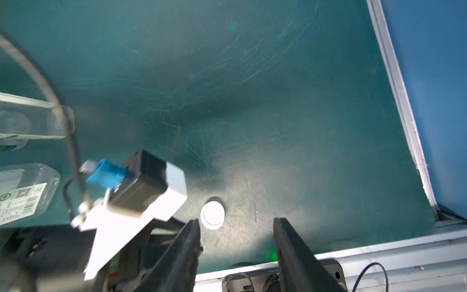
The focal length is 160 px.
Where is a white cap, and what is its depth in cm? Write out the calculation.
Location: (213, 213)
Opposite edges: (200, 212), (224, 217)
Size in the image = sqrt((224 - 200)**2 + (217 - 212)**2) = 25 px
Real size ~ 4.4 cm
Depth = focal length * real size / size in the image = 160 * 4.4 / 25 = 28.2 cm
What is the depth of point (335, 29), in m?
0.296
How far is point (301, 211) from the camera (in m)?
0.281
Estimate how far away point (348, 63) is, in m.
0.290
